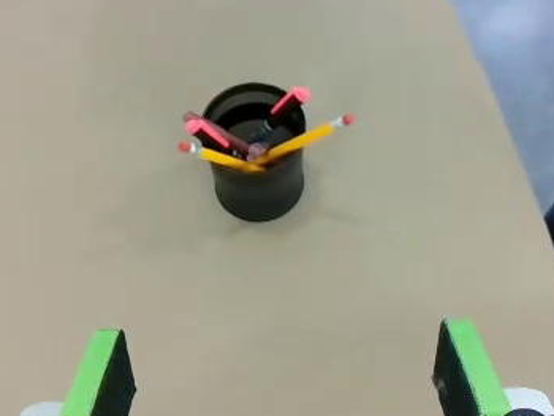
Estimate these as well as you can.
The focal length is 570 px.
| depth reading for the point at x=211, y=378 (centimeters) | 45.6 |
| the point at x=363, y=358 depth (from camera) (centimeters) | 45.9 |
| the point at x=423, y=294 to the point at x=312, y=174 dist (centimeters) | 14.8 |
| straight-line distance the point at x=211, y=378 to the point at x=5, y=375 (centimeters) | 18.7 |
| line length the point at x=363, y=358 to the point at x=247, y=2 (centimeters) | 40.1 |
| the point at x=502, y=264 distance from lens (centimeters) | 48.6 |
